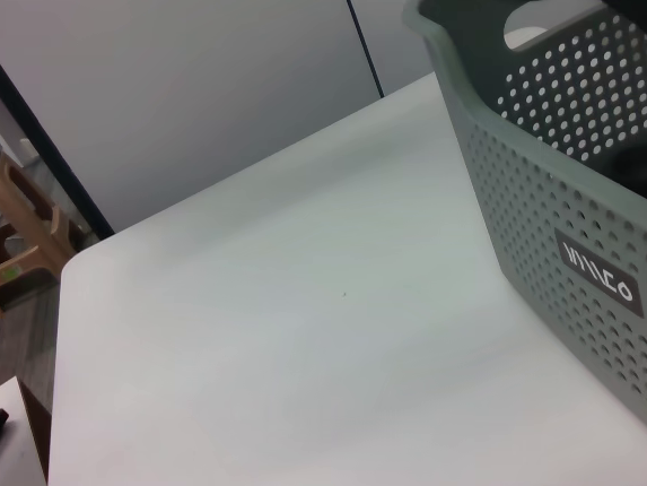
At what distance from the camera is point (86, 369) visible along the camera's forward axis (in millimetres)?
573

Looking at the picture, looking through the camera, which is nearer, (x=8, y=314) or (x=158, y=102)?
(x=158, y=102)

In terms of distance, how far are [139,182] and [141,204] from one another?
3.0 cm

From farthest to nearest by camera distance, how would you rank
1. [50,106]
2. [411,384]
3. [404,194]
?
[50,106] → [404,194] → [411,384]

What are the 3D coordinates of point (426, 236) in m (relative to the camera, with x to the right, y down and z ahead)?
(0.080, -0.005, 0.533)

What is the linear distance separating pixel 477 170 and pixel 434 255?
13.4 centimetres

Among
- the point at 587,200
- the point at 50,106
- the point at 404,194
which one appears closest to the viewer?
the point at 587,200

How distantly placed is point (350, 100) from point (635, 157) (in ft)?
1.427

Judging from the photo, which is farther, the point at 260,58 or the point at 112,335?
the point at 260,58

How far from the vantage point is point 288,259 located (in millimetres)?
586

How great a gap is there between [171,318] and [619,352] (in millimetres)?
379

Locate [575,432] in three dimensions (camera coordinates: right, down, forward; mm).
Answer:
(130, 97, 351)

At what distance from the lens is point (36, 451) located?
0.880 metres

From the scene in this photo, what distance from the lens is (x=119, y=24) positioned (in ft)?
2.481

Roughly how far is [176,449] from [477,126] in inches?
11.35

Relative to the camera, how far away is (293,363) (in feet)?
1.570

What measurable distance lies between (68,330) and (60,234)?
1963 mm

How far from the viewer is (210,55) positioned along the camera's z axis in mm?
792

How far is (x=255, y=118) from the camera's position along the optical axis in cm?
83.8

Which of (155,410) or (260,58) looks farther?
(260,58)

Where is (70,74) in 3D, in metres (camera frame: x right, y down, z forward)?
(-0.280, -0.187, 0.774)

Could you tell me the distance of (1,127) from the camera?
3.283 meters

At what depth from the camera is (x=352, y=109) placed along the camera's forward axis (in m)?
0.857
